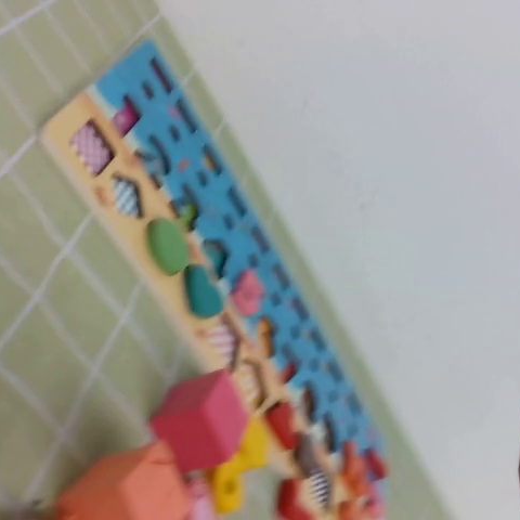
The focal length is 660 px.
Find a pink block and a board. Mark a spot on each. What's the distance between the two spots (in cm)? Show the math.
Pink block: at (200, 419), depth ≈ 34.4 cm
Board: at (130, 143), depth ≈ 42.1 cm
Difference across the image ≈ 16.9 cm
Depth difference = 42.1 − 34.4 = 7.7 cm
Total distance = √(difference across the image² + depth difference²) = √(16.9² + 7.7²) = 18.6 cm
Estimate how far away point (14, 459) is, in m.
0.264
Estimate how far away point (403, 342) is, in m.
0.732
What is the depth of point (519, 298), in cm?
69.4
